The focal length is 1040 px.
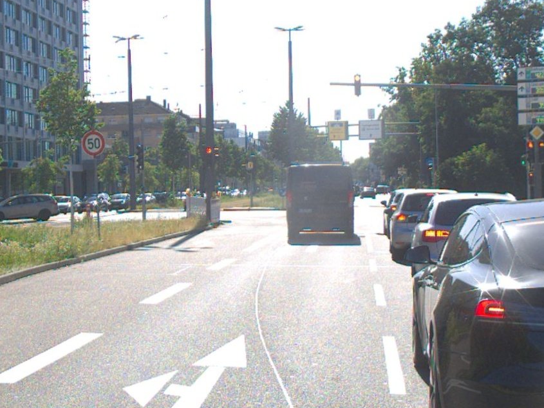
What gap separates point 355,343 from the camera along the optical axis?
34.0 feet

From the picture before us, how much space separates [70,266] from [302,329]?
962cm

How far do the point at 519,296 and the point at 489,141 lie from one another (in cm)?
7796

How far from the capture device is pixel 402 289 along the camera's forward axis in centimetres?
1606

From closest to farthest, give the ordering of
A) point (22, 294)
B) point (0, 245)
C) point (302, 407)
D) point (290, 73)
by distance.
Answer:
1. point (302, 407)
2. point (22, 294)
3. point (0, 245)
4. point (290, 73)

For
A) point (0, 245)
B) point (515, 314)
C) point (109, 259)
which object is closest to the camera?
point (515, 314)

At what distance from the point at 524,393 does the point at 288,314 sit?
7689 mm

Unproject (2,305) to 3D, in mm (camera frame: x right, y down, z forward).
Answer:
(-3566, 1282, 13545)

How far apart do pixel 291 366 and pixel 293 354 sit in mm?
526

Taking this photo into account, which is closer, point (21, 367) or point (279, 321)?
point (21, 367)

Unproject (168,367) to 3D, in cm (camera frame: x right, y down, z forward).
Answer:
(-89, 136, 901)

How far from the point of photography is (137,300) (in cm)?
1428

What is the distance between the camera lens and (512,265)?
5.83 meters

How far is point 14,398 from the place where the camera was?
7.53 m

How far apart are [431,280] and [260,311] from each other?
468 cm

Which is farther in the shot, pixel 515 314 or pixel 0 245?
pixel 0 245

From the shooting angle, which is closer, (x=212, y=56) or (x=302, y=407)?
(x=302, y=407)

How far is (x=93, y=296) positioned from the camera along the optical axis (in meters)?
14.6

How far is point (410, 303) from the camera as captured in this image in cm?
1416

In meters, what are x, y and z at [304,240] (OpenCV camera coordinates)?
(0.90, 1.00, 29.92)

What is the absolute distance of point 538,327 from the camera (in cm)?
533

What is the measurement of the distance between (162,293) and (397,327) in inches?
185

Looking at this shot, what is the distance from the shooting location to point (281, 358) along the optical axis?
31.0 ft
